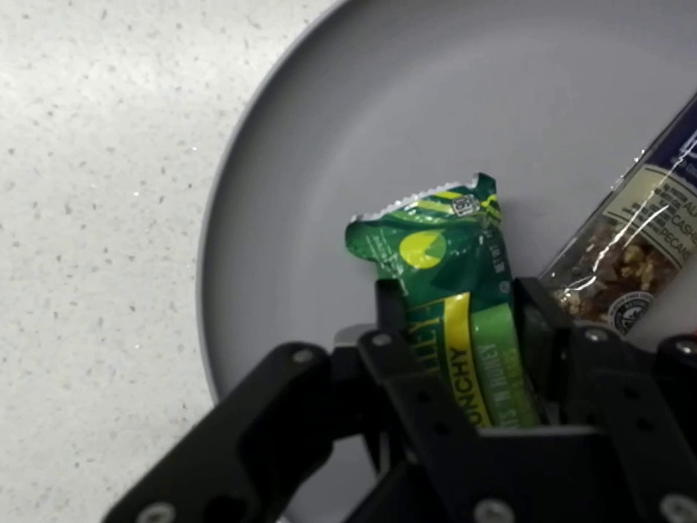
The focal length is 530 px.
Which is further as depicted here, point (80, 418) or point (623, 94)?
point (80, 418)

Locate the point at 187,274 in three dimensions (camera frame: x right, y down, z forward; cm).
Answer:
(-6.4, 0.5, 21.3)

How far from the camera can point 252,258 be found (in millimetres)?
203

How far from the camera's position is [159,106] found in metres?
0.207

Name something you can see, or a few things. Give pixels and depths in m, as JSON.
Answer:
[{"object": "green wrapped granola bar", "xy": [444, 254], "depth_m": 0.160}, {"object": "dark blue nut bar", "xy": [692, 160], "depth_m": 0.179}]

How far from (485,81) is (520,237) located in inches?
2.39

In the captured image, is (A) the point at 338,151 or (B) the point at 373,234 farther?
(A) the point at 338,151

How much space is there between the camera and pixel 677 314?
20.1 centimetres

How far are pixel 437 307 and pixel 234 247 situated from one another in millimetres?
82

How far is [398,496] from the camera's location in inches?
3.13

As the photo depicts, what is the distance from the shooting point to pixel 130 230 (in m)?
0.212

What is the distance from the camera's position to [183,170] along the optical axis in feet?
0.686

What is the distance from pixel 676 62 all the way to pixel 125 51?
0.209 metres

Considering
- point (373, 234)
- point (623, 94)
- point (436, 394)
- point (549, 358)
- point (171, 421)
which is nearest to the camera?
point (436, 394)

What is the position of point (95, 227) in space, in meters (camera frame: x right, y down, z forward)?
(-0.100, -0.013, 0.213)

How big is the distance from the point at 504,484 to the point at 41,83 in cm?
22.0

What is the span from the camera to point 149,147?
209 mm

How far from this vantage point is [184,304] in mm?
214
